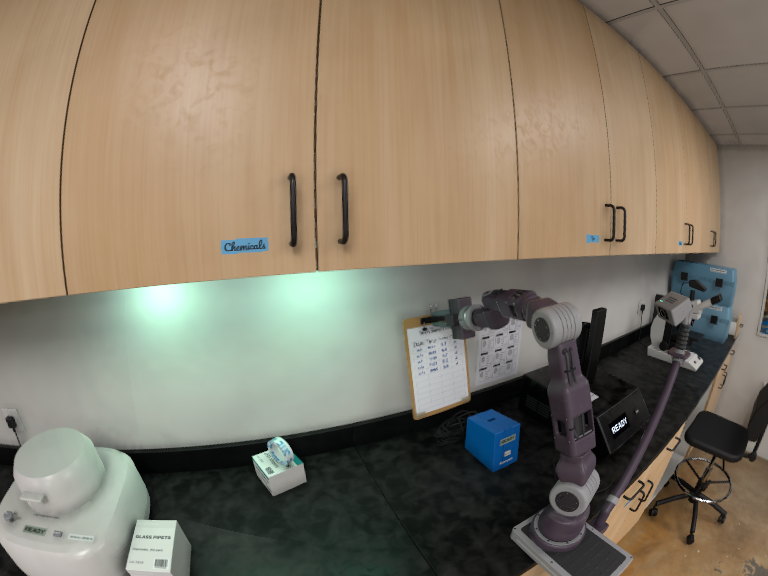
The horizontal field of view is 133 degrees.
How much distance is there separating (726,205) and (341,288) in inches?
121.01

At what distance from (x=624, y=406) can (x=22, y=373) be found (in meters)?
1.94

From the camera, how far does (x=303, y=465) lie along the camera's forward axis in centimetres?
80.2

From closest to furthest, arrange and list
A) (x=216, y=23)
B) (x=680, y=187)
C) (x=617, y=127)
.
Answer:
(x=216, y=23) < (x=617, y=127) < (x=680, y=187)

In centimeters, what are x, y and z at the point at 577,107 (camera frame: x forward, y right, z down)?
(71.6, 54.0, -50.4)

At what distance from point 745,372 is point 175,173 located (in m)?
3.57

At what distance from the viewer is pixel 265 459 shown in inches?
31.48

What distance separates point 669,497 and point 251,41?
265.4 centimetres

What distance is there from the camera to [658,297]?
1.72 m

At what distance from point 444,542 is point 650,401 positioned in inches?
43.55

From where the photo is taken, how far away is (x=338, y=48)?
1.531ft

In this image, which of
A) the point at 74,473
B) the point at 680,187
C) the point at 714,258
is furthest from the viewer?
the point at 714,258

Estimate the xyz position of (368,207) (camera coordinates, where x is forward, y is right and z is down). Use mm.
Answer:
(542, -26, -135)

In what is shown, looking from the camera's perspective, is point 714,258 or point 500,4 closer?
point 500,4

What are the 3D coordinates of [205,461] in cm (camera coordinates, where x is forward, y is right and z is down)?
(80.0, -53.8, 52.3)

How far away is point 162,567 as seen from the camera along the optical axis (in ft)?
1.21

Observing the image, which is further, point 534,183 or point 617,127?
point 617,127

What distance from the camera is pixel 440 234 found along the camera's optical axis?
0.60 metres

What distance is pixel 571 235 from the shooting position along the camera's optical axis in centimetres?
76.3

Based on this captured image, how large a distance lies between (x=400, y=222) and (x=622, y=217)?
81.9cm

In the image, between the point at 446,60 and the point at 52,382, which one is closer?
the point at 446,60

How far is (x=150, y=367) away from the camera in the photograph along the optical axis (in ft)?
2.38

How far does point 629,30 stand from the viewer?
0.75 meters
